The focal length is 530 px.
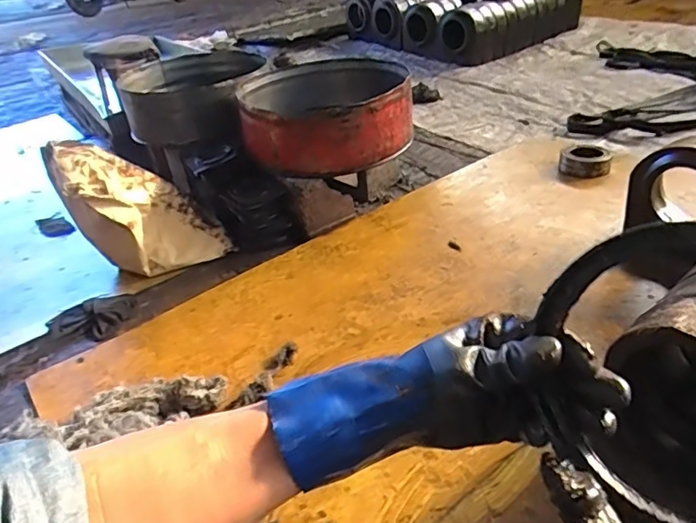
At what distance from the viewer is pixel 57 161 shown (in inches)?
49.98

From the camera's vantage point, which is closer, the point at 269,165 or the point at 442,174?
the point at 269,165

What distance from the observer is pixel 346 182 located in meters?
1.795

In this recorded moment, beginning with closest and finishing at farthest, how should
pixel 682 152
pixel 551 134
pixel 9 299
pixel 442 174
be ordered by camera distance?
pixel 682 152, pixel 9 299, pixel 442 174, pixel 551 134

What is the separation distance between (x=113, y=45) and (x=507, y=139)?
163.0cm

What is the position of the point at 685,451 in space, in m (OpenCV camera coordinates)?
(0.597, 0.336, 0.933)

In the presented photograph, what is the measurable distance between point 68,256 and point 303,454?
159.7 cm

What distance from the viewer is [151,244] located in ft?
4.956

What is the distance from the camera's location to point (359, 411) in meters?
0.372

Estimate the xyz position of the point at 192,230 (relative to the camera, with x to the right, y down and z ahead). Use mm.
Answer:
(-477, -95, 1621)

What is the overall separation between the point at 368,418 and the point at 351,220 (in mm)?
1410

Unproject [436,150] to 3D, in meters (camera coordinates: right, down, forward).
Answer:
(0.359, -0.451, 2.137)

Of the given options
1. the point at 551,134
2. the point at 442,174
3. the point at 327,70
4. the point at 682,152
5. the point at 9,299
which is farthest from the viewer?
the point at 551,134

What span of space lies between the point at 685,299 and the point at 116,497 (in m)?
0.873

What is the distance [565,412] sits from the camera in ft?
1.194

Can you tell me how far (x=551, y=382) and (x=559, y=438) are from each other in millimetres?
40

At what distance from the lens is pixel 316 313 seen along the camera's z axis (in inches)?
54.56

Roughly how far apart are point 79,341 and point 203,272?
385 millimetres

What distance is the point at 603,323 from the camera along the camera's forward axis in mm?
1295

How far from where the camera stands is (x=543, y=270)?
4.865 feet

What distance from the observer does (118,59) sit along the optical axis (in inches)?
78.72

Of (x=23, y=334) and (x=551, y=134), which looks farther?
(x=551, y=134)

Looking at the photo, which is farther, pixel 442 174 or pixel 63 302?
pixel 442 174
